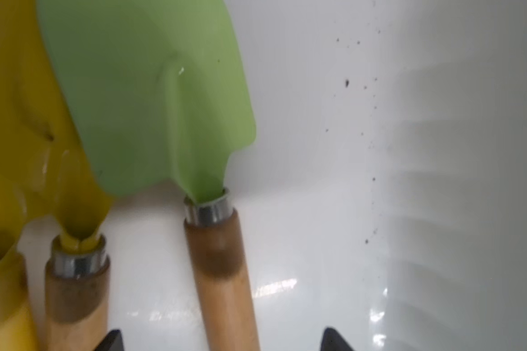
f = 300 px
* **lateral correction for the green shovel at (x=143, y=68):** left
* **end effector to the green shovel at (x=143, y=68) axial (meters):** 0.041
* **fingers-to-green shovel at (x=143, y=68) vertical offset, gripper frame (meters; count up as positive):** +0.072
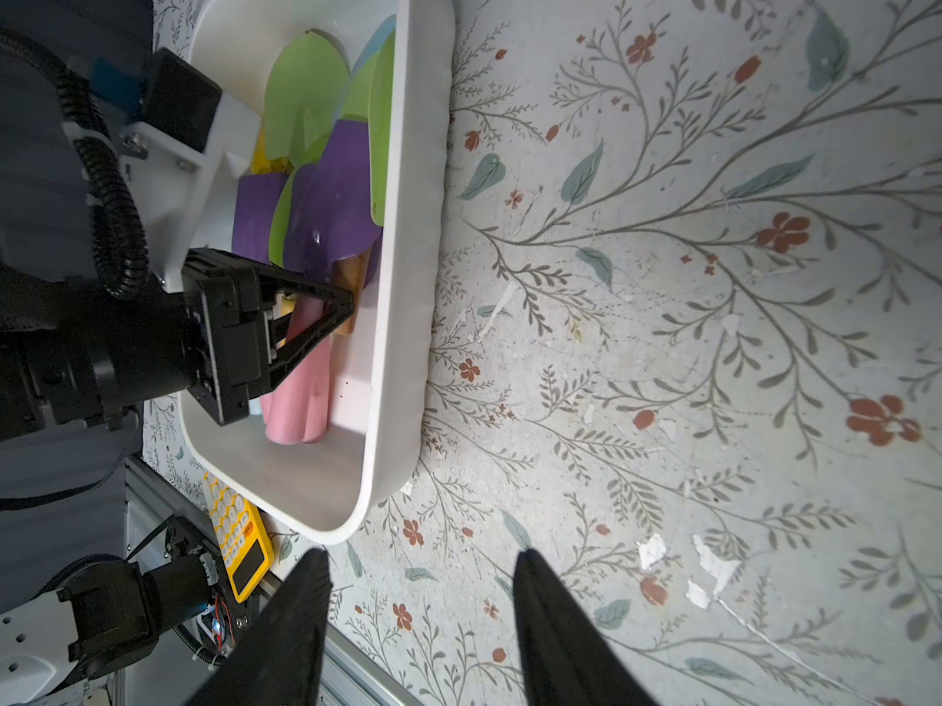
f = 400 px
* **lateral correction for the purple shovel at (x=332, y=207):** left
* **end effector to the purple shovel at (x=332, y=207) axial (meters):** 0.214
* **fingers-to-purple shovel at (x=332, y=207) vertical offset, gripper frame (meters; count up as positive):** +0.047
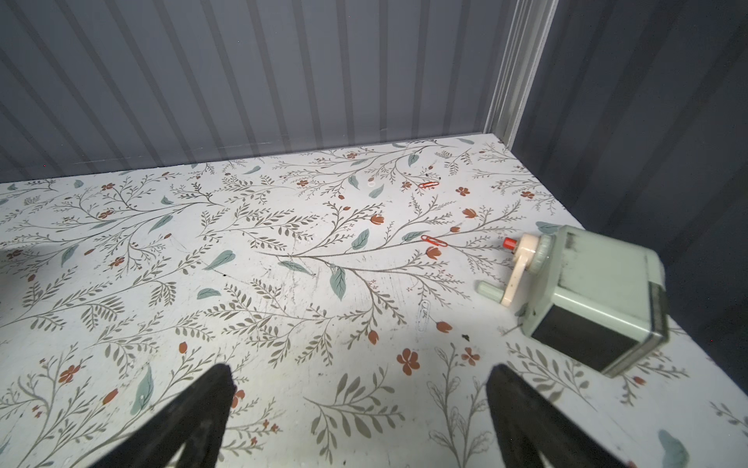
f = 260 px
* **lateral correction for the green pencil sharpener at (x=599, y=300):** right
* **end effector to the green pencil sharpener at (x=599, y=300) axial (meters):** 0.063
